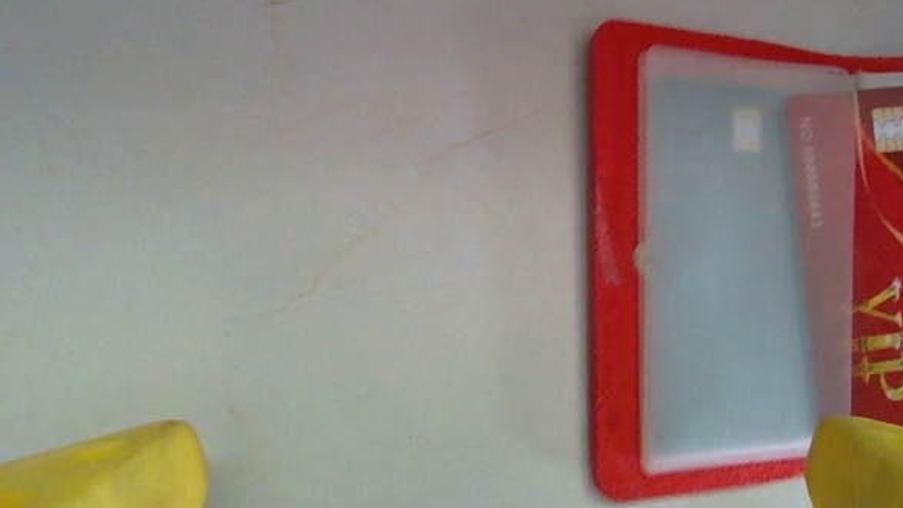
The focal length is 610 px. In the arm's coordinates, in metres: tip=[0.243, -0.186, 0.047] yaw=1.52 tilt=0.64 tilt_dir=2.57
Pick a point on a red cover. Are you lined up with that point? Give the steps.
Red cover: pixel (620, 42)
Going straight down, the gripper lands at: (448, 410)
Error right in the picture ≈ 0.040 m
Error up in the picture ≈ 0.081 m
Picture right, in the arm's axes = (cos(yaw), sin(yaw)) = (cos(1.52), sin(1.52)) = (0.051, 0.999)
Picture up, in the arm's axes = (-sin(yaw), cos(yaw)) = (-0.999, 0.051)
Move = error right × picture right + error up × picture up = 0.040 × (0.051, 0.999) + 0.081 × (-0.999, 0.051) = (-0.079, 0.044) m
Goal = tip + move = (0.243, -0.186) + (-0.079, 0.044) = (0.164, -0.142) m
Length of the move = √((-0.079)² + 0.044²) = 0.090 m
Lined up (within 0.02 m)? 0.090 ≥ 0.02, so no
